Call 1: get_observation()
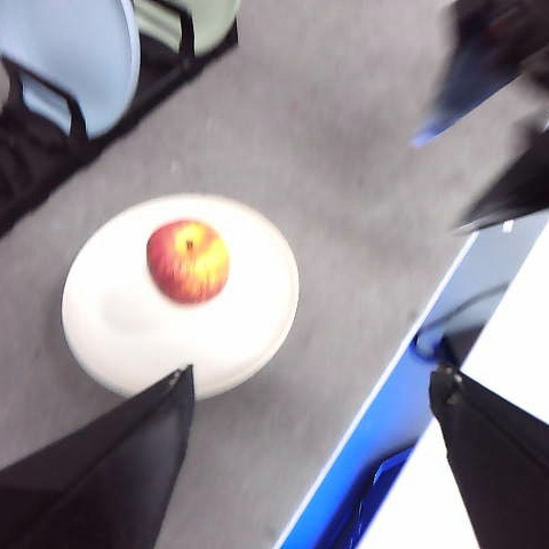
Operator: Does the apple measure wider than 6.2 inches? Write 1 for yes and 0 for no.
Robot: 0
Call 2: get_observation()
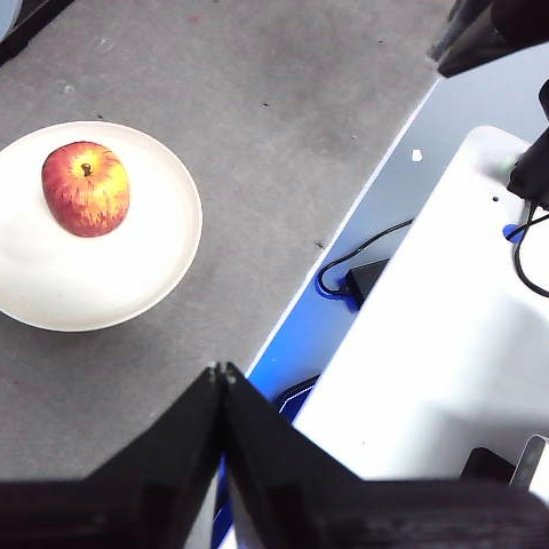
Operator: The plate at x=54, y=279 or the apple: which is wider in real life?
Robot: the plate
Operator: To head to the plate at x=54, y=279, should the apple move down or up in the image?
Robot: down
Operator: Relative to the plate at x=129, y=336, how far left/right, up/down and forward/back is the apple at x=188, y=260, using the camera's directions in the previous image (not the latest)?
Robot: right 2.2 inches / up 2.6 inches / back 0.9 inches
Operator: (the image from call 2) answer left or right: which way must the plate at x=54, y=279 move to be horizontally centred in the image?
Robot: right
